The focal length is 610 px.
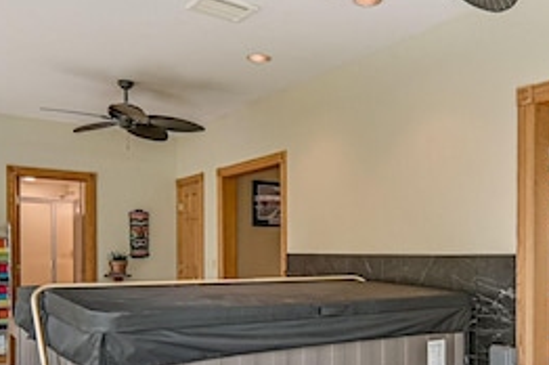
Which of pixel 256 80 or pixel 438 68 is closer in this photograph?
pixel 438 68

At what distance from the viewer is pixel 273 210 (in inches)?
301

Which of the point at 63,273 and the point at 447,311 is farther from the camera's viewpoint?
the point at 63,273

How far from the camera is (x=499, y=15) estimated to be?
3.56 m

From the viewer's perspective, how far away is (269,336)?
2558 millimetres

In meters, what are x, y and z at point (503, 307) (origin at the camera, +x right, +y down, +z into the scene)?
(1.31, 0.70, 3.25)

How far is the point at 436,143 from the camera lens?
3.91 m

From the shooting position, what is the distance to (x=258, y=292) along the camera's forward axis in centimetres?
315

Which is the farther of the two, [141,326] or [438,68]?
[438,68]

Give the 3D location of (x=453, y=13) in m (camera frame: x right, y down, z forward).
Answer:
(1.12, -1.02, 3.84)

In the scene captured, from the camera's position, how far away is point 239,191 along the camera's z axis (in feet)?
24.6

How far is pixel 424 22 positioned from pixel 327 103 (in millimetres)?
1269

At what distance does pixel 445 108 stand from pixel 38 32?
9.20 feet

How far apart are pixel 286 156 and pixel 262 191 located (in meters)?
2.07

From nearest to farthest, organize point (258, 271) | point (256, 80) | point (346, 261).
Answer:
point (346, 261)
point (256, 80)
point (258, 271)

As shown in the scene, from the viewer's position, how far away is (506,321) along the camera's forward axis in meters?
3.23

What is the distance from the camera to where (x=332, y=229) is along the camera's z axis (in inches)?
194

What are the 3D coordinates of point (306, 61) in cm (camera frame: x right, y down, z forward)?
(29, -90, 495)

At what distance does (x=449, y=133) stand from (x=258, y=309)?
1.92 metres

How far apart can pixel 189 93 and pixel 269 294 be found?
11.1ft

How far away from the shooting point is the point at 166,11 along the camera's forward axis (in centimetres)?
416

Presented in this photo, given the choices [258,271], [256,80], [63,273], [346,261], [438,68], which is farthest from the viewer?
[63,273]

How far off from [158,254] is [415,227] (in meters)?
4.70
